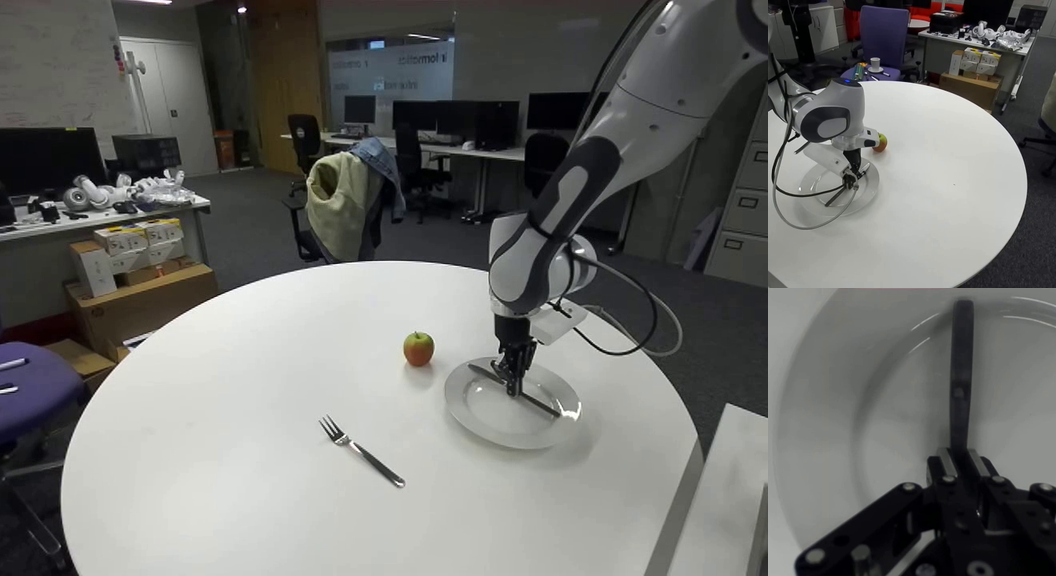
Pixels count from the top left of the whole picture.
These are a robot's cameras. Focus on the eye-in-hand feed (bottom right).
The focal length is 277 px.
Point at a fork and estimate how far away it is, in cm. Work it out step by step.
Position in the image: (961, 361)
Edges: (950, 376), (971, 377)
Span in pixels = sqrt((971 - 950)^2 + (377 - 376)^2) = 21 px
Actual span ≈ 1.1 cm
Distance = focal length * actual span / span in pixels = 277 * 1.1 / 21 = 14.5 cm
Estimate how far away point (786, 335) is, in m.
0.160
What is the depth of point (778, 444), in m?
0.150
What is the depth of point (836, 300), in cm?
13.8
